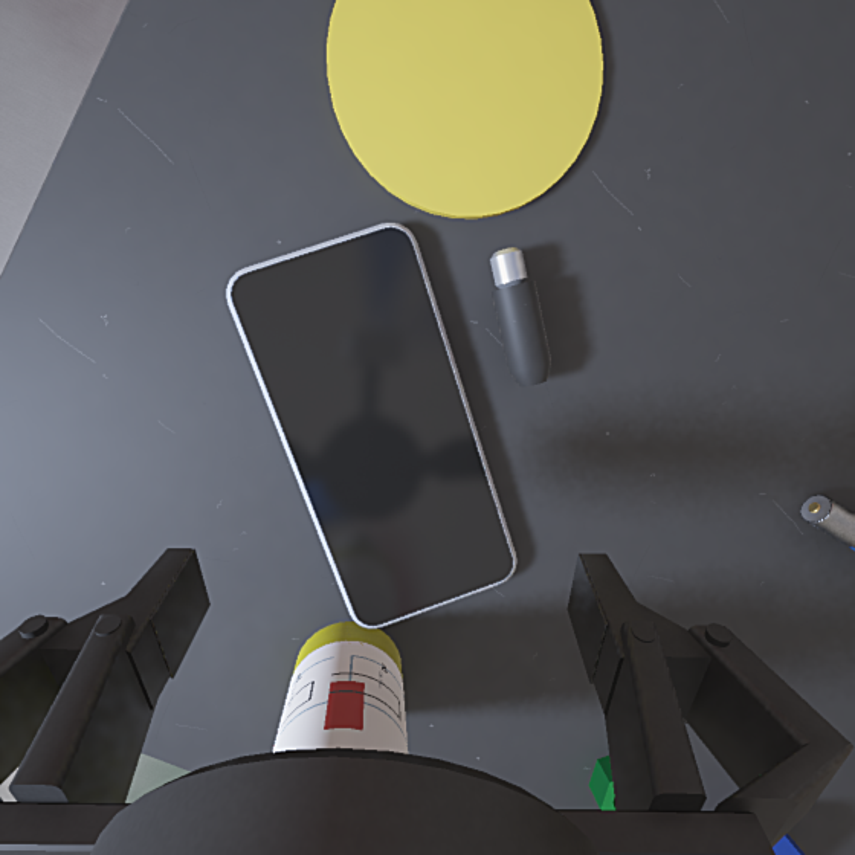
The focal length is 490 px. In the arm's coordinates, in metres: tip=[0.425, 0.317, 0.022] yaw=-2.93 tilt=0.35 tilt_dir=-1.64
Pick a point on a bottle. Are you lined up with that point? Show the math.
Bottle: at (345, 693)
Spot straight below the gripper: (384, 494)
Gap right in the picture ≈ -0.014 m
Gap up in the picture ≈ -0.060 m
Picture right, in the arm's axes = (cos(yaw), sin(yaw)) = (cos(-2.93), sin(-2.93)) = (-0.978, -0.210)
Picture up, in the arm's axes = (-sin(yaw), cos(yaw)) = (0.210, -0.978)
Move = gap right · picture right + gap up · picture up = -0.014 · (-0.978, -0.210) + (-0.060) · (0.210, -0.978) = (0.001, 0.062) m
Target = tip + move = (0.425, 0.317) + (0.001, 0.062) = (0.426, 0.379) m
Length of the move = √(0.001² + 0.062²) = 0.062 m
Lined up (within 0.02 m)? 0.062 ≥ 0.02, so no
